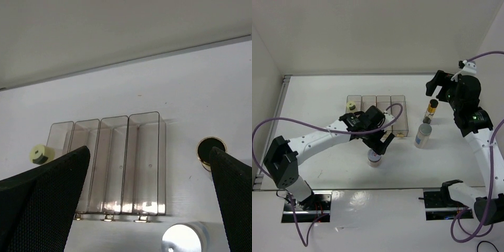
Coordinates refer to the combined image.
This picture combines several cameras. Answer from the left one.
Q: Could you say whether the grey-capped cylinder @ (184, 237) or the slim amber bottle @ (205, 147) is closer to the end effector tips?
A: The slim amber bottle
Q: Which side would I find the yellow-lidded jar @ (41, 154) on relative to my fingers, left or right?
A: Left
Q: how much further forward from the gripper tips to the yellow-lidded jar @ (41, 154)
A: 17.0 centimeters
